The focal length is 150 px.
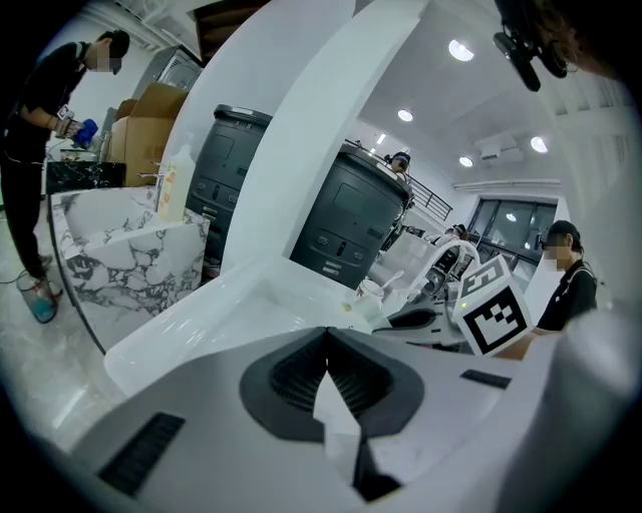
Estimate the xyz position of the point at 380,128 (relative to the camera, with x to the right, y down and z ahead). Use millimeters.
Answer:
(2096, -4652, 4410)

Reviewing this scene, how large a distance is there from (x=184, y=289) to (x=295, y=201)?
1.772ft

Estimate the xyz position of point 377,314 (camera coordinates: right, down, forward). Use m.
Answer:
(0.082, 0.090, 0.213)

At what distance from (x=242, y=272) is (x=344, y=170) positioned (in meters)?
0.639

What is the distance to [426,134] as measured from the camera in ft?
12.234

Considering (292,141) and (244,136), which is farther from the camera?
(244,136)

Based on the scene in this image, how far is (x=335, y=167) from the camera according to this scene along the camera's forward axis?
0.672m

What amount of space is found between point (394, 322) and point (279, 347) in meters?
0.198

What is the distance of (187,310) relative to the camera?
18.4 cm

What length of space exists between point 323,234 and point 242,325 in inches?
23.51

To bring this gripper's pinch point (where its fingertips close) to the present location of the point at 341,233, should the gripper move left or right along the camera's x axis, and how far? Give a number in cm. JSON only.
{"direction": "right", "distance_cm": 8.7}

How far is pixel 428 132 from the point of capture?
3.624m

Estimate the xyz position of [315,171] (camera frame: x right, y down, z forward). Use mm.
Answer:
(-24, -246, 413)

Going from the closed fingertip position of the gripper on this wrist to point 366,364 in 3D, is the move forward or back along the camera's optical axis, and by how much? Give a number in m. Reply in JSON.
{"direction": "back", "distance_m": 0.044}

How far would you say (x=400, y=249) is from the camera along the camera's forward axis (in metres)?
1.416

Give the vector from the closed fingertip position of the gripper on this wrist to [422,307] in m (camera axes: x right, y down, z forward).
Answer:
(0.144, 0.027, 0.091)

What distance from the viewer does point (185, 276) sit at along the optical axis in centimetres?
44.0

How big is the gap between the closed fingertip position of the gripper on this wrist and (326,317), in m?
0.303

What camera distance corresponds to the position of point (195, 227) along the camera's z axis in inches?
16.15

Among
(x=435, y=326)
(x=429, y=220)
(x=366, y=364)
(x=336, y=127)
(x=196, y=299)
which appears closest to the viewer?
(x=366, y=364)

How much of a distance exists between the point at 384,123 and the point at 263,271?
6.431 m

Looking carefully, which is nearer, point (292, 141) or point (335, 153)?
point (292, 141)

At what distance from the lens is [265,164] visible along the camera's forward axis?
1.344 ft

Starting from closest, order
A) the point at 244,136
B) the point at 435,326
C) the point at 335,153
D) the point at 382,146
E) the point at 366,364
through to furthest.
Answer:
the point at 366,364 → the point at 435,326 → the point at 335,153 → the point at 244,136 → the point at 382,146

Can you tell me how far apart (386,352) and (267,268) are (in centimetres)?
41.1

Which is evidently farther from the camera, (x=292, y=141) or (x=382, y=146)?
(x=382, y=146)

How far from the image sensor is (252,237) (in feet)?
1.579
